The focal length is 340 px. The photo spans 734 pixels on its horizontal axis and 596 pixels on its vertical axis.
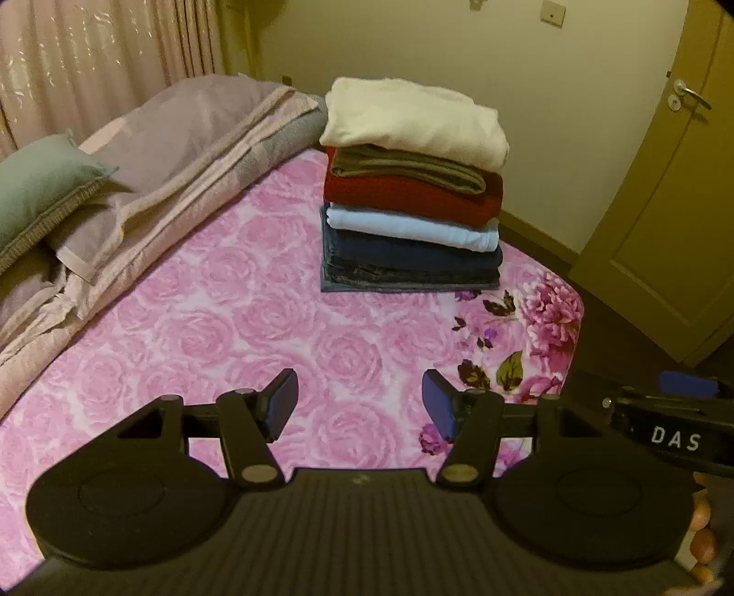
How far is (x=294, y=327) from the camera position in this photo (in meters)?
0.549

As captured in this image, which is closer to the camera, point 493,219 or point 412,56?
point 493,219

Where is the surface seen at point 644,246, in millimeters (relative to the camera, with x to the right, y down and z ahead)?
(1128, -187, 1013)

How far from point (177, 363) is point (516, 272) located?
25.04 inches

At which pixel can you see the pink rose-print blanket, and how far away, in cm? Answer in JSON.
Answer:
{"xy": [257, 330], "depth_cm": 54.4}

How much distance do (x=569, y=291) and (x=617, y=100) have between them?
0.888m

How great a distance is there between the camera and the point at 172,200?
2.005ft

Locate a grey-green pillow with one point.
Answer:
(41,192)

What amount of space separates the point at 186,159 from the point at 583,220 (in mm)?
1476

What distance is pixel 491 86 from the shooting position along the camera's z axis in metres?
1.139

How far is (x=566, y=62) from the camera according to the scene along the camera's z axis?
0.869m

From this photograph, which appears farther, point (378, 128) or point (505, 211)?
point (505, 211)

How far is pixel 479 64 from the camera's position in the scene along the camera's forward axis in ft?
3.610

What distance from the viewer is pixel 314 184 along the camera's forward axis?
0.772m

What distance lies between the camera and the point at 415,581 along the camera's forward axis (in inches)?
1.39

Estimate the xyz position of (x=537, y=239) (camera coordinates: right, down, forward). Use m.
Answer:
(0.845, -0.258, 1.478)

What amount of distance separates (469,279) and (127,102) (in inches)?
67.92

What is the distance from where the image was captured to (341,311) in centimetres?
56.9
